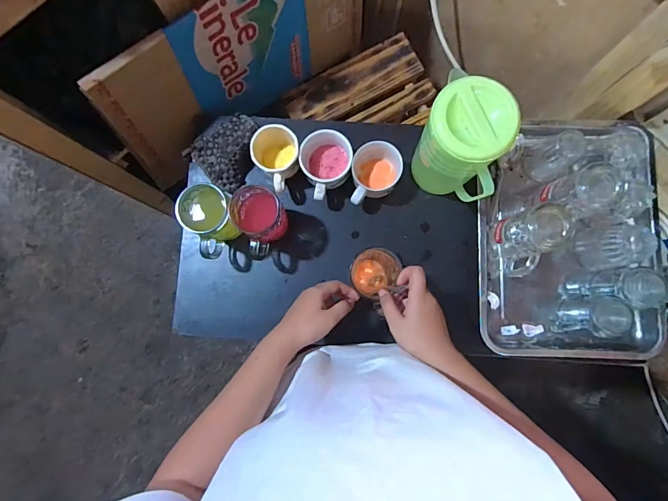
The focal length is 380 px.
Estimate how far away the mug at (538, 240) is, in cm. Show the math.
Opposite edges: (498, 256), (573, 218)
Actual size ≈ 13.1 cm
Size in the image = √((573 - 498)² + (256 - 218)²) = 84 px
Depth = focal length · actual size / size in the image = 380 · 13.1 / 84 = 59.3 cm
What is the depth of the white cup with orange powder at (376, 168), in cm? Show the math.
Opposite edges: (376, 140), (376, 198)
Actual size ≈ 9.7 cm
Size in the image = 198 - 140 = 58 px
Depth = focal length · actual size / size in the image = 380 · 9.7 / 58 = 63.6 cm
